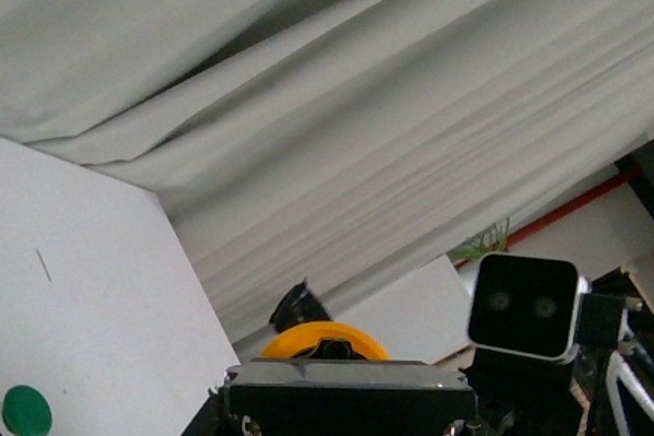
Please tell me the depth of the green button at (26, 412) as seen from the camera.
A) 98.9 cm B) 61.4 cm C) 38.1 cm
C
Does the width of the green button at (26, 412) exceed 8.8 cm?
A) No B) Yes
A
